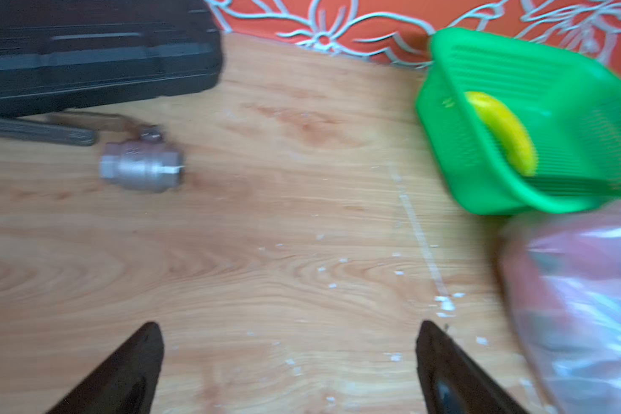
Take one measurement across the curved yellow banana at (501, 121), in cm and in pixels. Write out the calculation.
True span ≈ 13.6 cm
Endpoints: (482, 92), (535, 172)
Span in the image = sqrt((535 - 482)^2 + (172 - 92)^2) = 96 px
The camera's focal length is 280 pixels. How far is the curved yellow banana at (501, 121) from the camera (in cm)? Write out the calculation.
Depth = focal length * true span / span in the image = 280 * 13.6 / 96 = 39.7 cm
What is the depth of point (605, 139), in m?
0.464
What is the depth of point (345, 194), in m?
0.341
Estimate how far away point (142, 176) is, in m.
0.256
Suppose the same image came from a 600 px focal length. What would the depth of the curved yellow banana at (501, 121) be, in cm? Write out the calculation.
Depth = focal length * true span / span in the image = 600 * 13.6 / 96 = 85.0 cm
